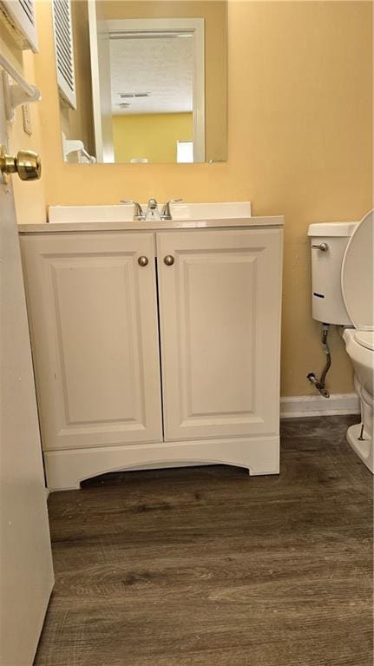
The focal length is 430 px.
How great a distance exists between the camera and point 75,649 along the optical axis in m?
0.85

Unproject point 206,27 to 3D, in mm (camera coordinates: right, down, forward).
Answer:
(68, -1088, 1547)

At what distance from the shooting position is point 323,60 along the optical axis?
1.60 m

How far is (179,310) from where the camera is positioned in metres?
1.28

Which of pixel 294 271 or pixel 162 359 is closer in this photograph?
pixel 162 359

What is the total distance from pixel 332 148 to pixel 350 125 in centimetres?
11

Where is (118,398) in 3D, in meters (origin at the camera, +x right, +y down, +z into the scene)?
(-0.21, 0.20, 1.32)

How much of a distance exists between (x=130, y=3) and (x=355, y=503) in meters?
1.82

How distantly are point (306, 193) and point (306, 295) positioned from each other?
401 mm

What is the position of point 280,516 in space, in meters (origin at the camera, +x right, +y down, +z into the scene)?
(0.26, 0.52, 1.22)

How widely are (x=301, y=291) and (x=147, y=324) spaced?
77 centimetres

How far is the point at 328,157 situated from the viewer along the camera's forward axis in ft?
5.49

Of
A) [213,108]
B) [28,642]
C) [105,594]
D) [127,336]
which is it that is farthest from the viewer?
[213,108]

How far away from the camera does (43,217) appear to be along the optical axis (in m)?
1.57

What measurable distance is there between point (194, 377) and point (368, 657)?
0.77 meters

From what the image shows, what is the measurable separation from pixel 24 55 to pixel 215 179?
2.45ft

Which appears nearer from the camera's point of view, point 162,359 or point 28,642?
point 28,642

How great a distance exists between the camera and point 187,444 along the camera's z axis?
4.52 feet

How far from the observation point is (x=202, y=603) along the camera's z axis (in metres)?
0.95

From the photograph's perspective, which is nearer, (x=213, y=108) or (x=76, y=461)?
(x=76, y=461)

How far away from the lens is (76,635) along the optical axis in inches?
34.7

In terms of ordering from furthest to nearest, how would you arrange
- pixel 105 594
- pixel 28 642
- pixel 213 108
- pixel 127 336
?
pixel 213 108, pixel 127 336, pixel 105 594, pixel 28 642

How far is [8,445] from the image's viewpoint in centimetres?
70
